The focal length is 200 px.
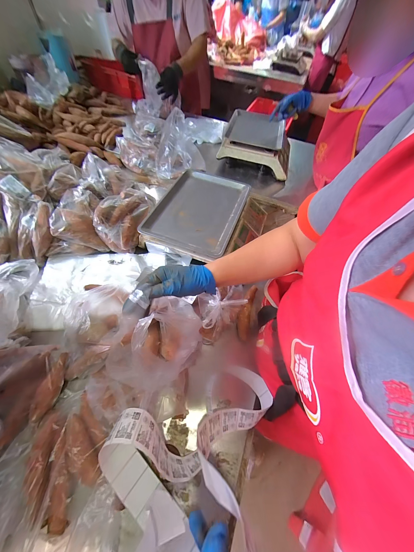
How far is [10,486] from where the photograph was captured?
29.3cm

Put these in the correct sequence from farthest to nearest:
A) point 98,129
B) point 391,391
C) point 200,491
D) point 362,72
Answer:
point 98,129 > point 362,72 > point 200,491 > point 391,391

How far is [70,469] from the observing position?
319 millimetres

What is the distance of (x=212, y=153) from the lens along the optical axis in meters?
1.009

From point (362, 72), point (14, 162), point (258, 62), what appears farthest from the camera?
point (258, 62)

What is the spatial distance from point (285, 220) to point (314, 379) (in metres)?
0.667

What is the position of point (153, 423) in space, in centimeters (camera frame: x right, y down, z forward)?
(-8.7, 24.2, 33.0)

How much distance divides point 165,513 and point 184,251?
0.468m

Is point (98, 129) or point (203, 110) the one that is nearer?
point (98, 129)

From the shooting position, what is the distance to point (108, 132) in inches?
38.42

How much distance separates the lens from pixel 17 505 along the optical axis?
0.931ft

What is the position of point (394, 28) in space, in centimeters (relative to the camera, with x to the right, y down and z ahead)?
(52.5, -69.2, 56.2)

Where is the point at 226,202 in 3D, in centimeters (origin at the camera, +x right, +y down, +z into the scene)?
(6.8, -25.2, 68.5)

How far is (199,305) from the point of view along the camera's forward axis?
480mm

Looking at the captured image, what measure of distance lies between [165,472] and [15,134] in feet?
3.462

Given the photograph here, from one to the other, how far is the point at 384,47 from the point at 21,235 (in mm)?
1182

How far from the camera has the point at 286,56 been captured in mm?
1949

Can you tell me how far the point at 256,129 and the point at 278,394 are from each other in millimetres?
1034

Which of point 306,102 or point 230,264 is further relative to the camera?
point 306,102

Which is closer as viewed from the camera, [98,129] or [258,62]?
[98,129]

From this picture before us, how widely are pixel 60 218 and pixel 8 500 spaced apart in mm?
552

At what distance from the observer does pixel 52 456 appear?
1.069ft

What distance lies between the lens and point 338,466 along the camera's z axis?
16.4 centimetres
